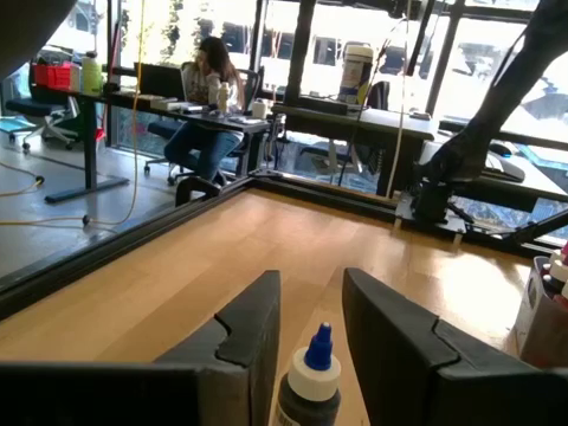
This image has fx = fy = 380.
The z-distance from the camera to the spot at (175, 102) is 81.8 inches.
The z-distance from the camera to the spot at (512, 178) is 36.9 inches.
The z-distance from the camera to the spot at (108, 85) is 85.7 inches.
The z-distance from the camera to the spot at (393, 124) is 39.1 inches.
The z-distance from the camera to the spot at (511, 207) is 36.5 inches.
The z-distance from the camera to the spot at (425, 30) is 43.2 inches.
